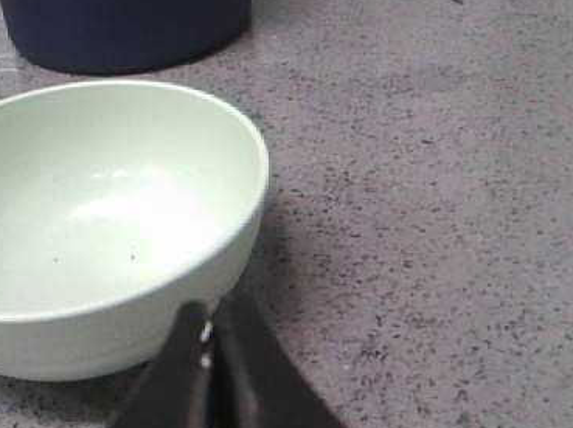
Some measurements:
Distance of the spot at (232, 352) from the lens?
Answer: 95 mm
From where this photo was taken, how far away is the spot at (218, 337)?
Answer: 99 mm
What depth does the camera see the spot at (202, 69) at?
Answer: 406 mm
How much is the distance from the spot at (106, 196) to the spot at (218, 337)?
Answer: 225 mm
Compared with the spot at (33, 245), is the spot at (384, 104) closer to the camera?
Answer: no
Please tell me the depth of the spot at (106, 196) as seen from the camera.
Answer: 313 mm
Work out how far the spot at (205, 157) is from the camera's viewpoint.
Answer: 298 mm
